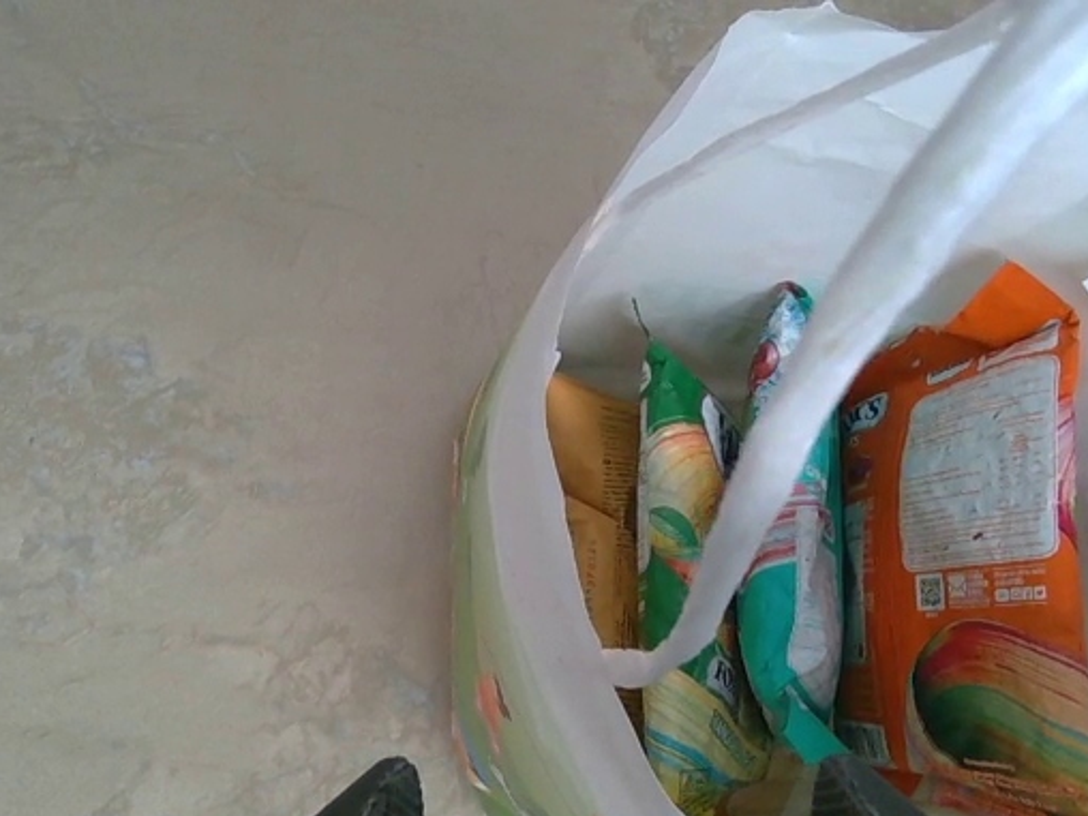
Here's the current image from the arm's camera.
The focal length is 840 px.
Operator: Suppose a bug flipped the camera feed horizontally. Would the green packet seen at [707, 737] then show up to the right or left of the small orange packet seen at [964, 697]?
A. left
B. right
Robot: B
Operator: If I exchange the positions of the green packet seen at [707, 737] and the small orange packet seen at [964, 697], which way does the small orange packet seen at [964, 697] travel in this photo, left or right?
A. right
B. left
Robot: B
